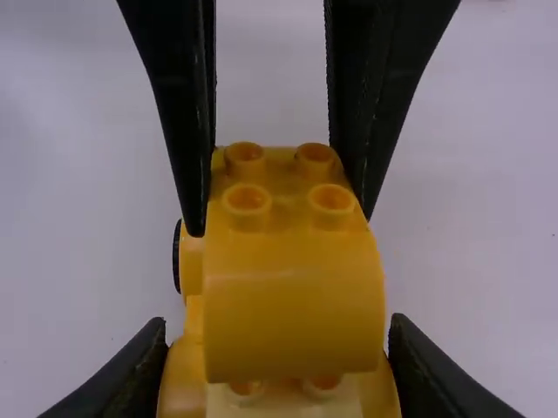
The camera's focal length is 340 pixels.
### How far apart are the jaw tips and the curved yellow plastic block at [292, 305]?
4.2 cm

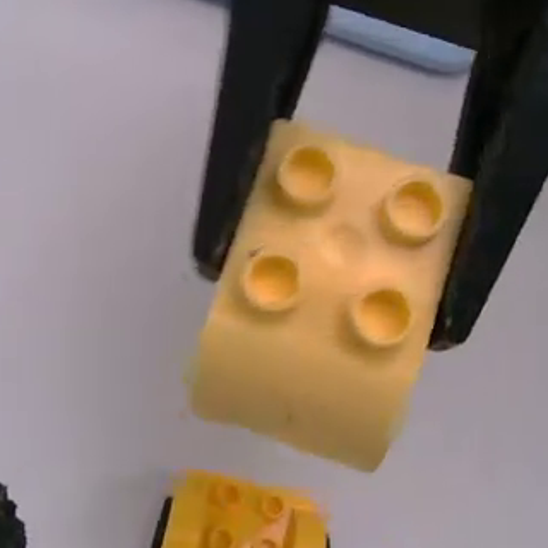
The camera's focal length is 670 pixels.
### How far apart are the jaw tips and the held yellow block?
3.3 cm

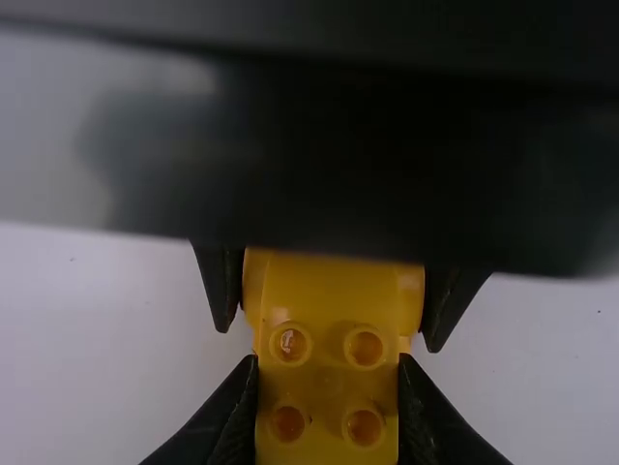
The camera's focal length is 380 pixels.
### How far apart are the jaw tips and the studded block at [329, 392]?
1.5 cm

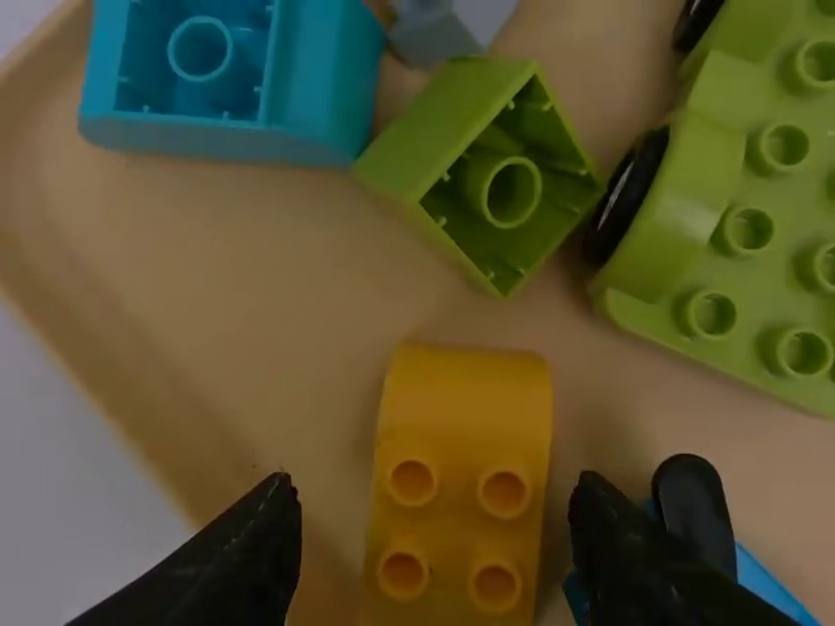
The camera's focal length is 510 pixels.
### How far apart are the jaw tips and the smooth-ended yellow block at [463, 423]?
1.6 cm

